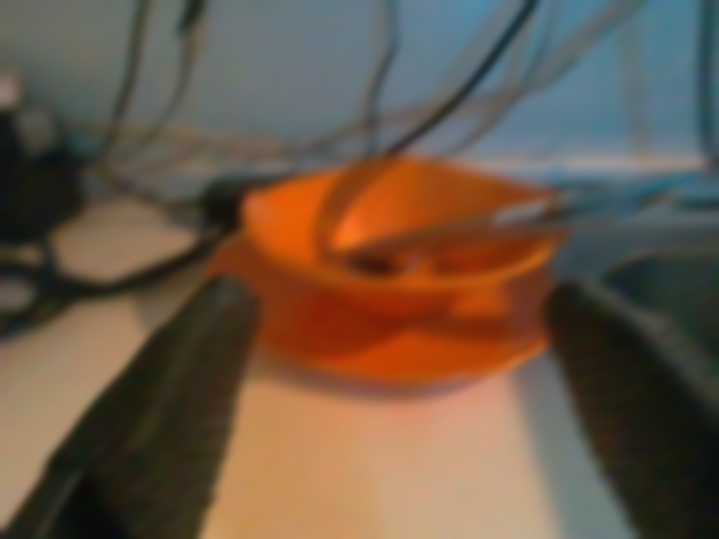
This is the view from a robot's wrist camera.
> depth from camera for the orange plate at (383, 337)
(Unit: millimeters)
266
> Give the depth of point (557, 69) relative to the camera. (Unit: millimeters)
379
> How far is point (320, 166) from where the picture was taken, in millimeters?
435
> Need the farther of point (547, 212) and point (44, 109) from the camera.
point (44, 109)
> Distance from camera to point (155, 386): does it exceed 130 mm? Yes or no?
No
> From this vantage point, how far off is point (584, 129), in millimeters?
409
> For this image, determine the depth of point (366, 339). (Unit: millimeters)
264
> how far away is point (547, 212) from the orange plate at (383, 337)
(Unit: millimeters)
119
